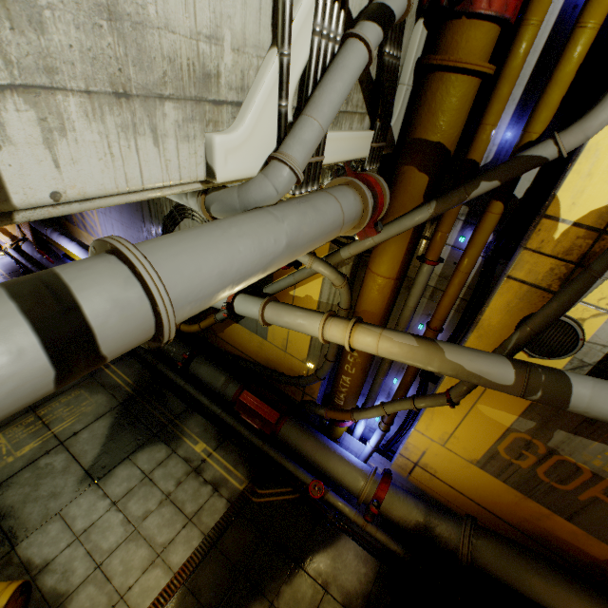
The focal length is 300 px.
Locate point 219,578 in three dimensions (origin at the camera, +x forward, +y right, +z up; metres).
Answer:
(5.88, -1.63, -5.30)

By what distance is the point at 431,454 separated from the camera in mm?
6938

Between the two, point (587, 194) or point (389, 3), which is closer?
point (389, 3)

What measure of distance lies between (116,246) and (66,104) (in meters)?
0.65

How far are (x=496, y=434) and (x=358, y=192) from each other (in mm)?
5440

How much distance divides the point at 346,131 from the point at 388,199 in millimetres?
907

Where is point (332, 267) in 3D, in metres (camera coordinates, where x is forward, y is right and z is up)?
(5.54, 0.51, 0.67)

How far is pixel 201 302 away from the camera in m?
1.79

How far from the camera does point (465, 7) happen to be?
3.37 metres

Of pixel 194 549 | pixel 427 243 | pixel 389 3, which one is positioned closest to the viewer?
pixel 389 3

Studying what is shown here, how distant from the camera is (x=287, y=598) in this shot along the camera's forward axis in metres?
5.77

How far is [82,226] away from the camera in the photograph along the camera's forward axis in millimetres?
12148

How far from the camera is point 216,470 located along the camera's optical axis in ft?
24.5

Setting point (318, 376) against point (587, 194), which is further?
point (318, 376)

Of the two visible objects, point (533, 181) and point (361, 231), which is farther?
point (533, 181)

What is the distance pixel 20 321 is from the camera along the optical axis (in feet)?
3.71

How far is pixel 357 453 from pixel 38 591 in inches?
270

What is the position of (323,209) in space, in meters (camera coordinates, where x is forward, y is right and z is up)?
(2.72, 0.17, 0.84)

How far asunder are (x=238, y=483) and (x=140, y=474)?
7.59ft

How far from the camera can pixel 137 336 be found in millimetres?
1498

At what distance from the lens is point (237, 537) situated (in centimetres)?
644

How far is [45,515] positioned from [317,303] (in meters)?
7.19

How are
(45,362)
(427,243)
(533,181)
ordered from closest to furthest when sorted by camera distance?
1. (45,362)
2. (533,181)
3. (427,243)
